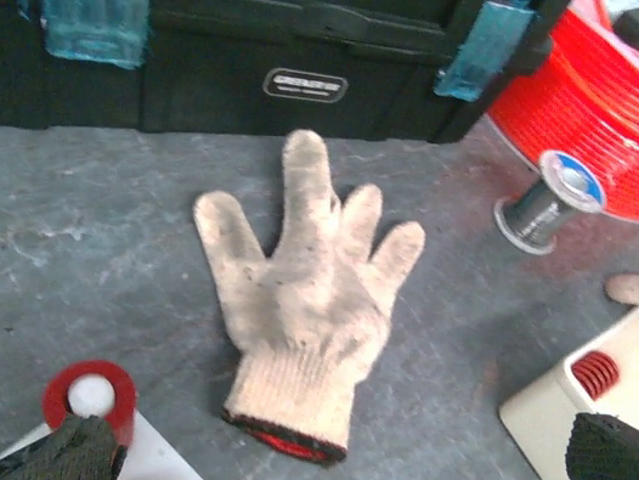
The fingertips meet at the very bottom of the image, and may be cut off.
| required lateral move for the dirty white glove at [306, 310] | Left |
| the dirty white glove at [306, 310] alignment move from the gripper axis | 2.3 centimeters left / 4.9 centimeters down |
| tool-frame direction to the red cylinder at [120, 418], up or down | Down |
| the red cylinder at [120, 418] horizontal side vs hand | Left |
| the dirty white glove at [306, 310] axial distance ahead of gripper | 16.2 centimeters |
